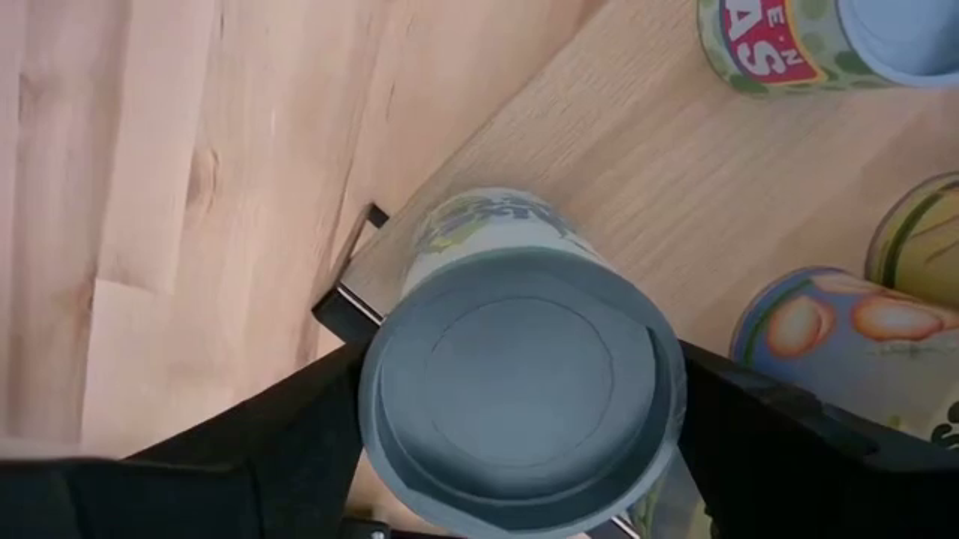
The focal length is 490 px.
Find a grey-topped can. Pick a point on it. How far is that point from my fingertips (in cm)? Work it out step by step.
Where the fingertips would meet: pixel (524, 356), depth ≈ 10.9 cm
Grey-topped can: pixel (517, 394), depth ≈ 10.0 cm
Forward = object depth − fingertip depth = 10.0 − 10.9 = -0.9 cm
Right of the fingertips ≈ -0.2 cm
Down from the fingertips ≈ 0.6 cm
Total distance = √(forward² + right² + down²) = √((-0.9)² + (-0.2)² + 0.6²) = 1.1 cm
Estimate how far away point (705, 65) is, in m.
0.172
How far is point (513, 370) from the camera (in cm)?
9.8
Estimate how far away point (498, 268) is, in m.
0.087
